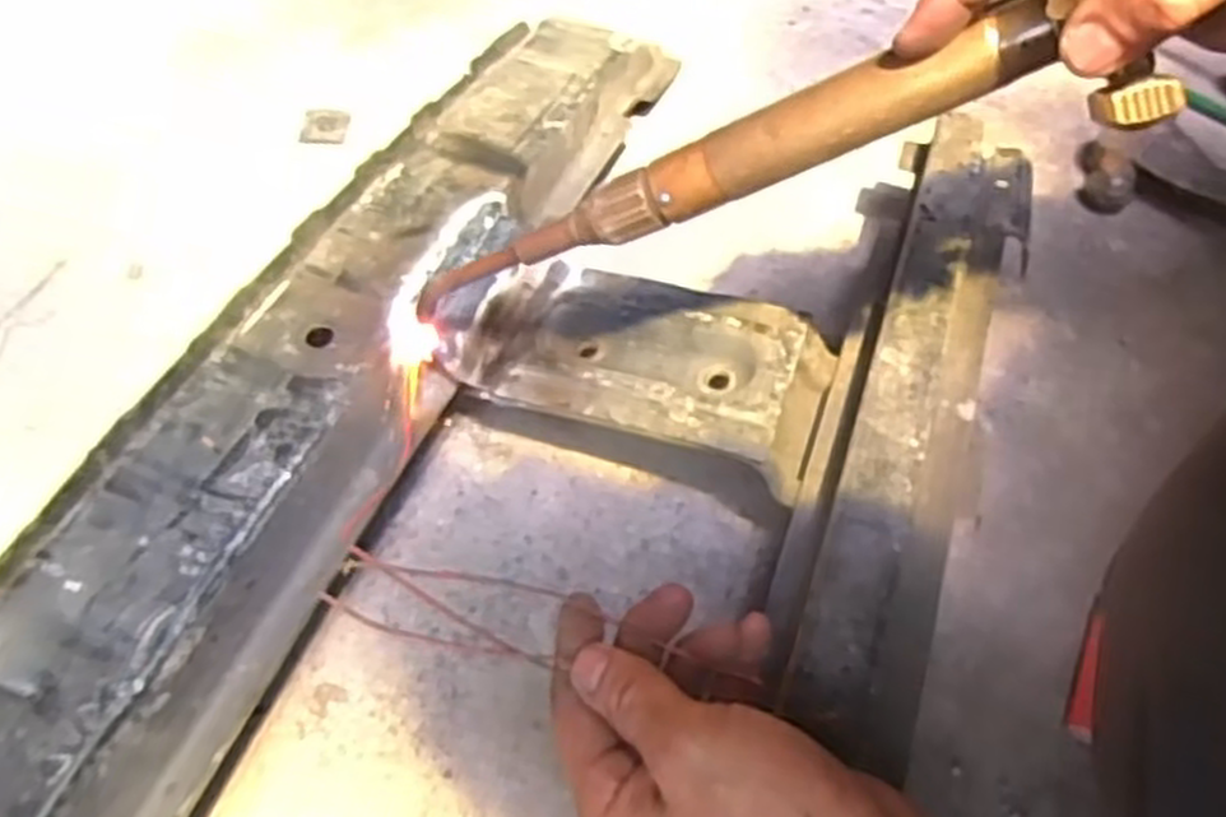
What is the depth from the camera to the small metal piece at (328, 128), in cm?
73.9
